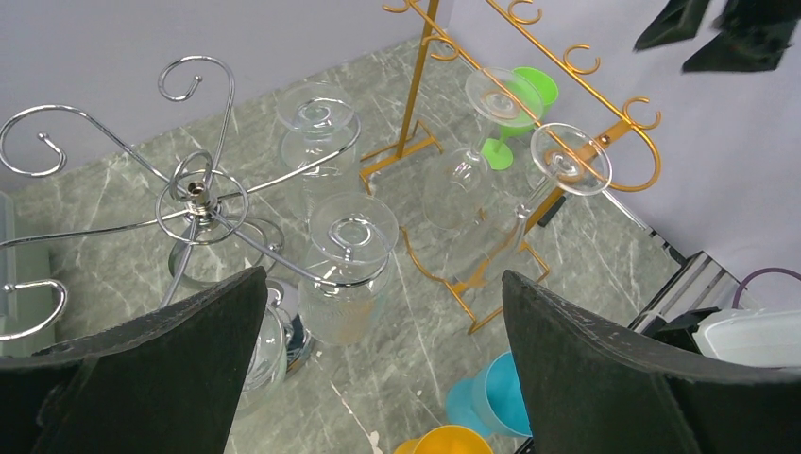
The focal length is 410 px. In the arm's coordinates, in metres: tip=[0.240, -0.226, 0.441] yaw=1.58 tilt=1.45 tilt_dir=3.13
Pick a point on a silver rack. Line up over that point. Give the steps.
Silver rack: pixel (187, 184)
Spot straight below the gripper: (330, 424)
Offset right in the picture ≈ -0.112 m
Offset up in the picture ≈ 0.092 m
Picture right, in the arm's axes = (cos(yaw), sin(yaw)) = (cos(1.58), sin(1.58)) = (-0.009, 1.000)
Picture up, in the arm's axes = (-sin(yaw), cos(yaw)) = (-1.000, -0.009)
Move = offset right × picture right + offset up × picture up = -0.112 × (-0.009, 1.000) + 0.092 × (-1.000, -0.009) = (-0.091, -0.113) m
Goal = tip + move = (0.240, -0.226) + (-0.091, -0.113) = (0.149, -0.339) m
Distance to move = √((-0.091)² + (-0.113)²) = 0.145 m
Already lined up (within 0.02 m)? 0.145 ≥ 0.02, so no
